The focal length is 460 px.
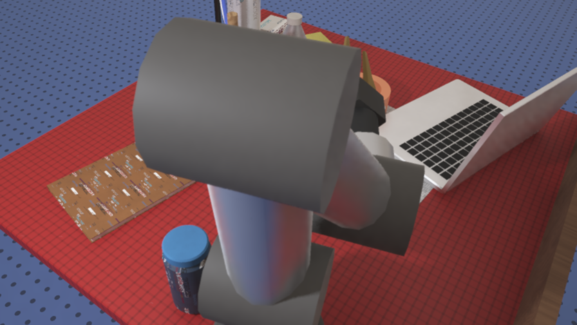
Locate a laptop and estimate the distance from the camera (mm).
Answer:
(461,124), 914 mm

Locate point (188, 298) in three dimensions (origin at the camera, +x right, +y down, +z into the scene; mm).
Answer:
(-126, 170, 578)

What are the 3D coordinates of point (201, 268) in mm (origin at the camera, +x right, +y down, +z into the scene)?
(-103, 126, 549)

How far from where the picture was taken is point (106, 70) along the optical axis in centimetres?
241.0

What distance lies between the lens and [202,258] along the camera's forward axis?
1.782 ft

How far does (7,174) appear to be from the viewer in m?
0.789

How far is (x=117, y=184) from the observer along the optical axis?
2.519 ft

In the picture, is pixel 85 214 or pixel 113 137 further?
pixel 113 137

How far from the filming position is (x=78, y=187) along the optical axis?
75.9 centimetres

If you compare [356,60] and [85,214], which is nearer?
[356,60]

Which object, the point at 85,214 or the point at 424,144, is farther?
the point at 424,144

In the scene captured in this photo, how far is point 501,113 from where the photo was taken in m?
0.632

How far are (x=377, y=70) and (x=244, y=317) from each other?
771 mm

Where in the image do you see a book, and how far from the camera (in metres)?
(114, 191), 0.755 metres

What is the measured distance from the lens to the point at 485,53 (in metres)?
2.673

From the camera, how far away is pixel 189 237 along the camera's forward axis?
1.817 feet

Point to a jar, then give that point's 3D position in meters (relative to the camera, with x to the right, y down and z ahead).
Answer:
[185, 264], at (-0.119, 0.118, 0.534)

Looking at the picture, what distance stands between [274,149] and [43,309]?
145.5 cm

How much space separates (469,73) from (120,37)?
198.6 centimetres

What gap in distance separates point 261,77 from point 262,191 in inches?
2.64
